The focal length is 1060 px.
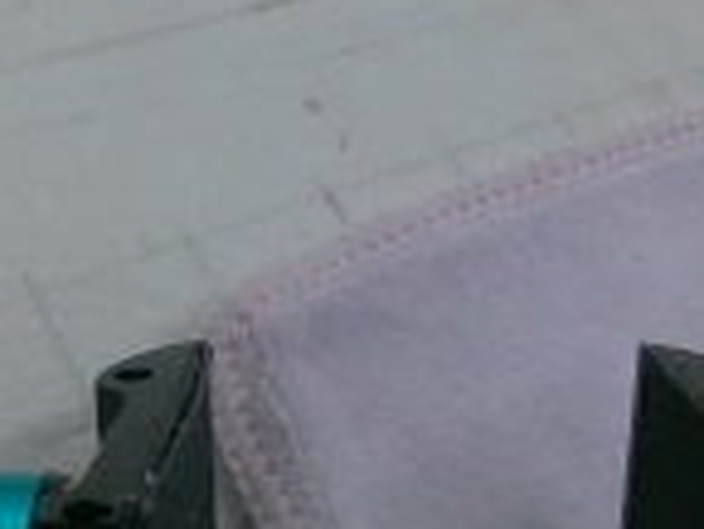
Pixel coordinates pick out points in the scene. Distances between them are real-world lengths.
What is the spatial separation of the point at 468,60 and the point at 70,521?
0.352ft

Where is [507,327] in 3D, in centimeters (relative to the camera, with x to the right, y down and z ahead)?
(1.9, 0.8, 13.2)

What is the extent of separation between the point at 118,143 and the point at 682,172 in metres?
0.079

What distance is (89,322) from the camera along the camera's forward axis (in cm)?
11.8

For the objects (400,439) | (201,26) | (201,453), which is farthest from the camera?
(201,26)

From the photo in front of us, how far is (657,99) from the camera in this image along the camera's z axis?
163 mm

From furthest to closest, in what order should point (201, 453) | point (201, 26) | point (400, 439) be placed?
point (201, 26), point (400, 439), point (201, 453)

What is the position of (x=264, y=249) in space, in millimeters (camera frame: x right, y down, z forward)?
(-11, -1, 130)

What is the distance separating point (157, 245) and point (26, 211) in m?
0.016

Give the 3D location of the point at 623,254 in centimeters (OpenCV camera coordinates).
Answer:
(3.6, -0.1, 14.3)

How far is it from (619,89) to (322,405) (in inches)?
2.90

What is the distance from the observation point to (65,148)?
0.131 metres

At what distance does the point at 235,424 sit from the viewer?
4.22 inches

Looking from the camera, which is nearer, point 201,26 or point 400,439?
point 400,439

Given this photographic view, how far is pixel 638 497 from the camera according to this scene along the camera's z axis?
0.096 m

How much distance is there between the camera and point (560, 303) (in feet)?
0.447

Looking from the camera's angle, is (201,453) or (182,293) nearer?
(201,453)

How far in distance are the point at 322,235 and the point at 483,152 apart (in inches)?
1.13

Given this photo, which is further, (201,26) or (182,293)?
(201,26)

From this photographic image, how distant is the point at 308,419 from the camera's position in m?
0.117

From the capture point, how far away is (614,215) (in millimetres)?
147

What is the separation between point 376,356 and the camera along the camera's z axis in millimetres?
125
